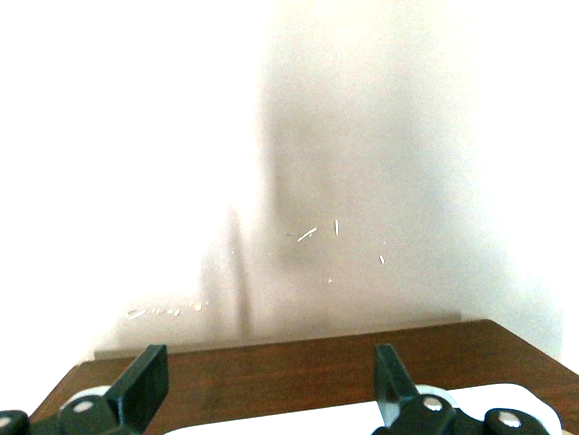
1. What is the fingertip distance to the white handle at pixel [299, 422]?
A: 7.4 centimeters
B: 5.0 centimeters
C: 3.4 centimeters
C
